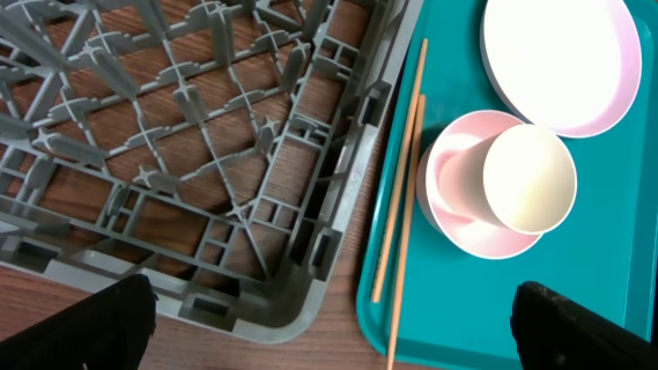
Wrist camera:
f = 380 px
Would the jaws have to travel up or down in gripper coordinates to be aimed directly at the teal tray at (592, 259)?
down
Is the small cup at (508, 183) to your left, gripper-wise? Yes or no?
no
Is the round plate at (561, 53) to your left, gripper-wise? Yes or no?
no
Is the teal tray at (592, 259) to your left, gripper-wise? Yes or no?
no
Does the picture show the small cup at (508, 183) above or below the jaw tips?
above
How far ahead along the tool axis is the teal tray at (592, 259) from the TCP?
~22.2 cm
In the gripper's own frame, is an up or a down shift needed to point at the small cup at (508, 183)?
down
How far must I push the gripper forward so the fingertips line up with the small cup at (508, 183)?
~15.7 cm
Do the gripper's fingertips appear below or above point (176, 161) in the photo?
below
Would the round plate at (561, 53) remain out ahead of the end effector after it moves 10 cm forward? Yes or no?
yes
